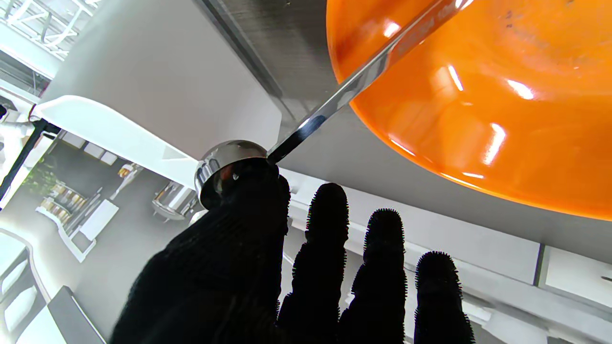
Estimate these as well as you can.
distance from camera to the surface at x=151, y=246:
544 millimetres
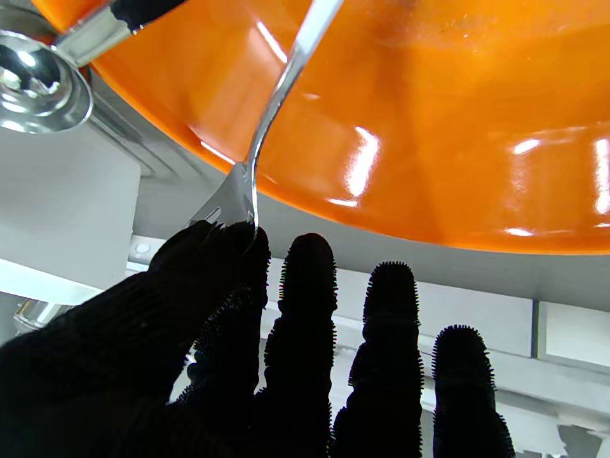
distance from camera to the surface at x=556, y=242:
116 millimetres
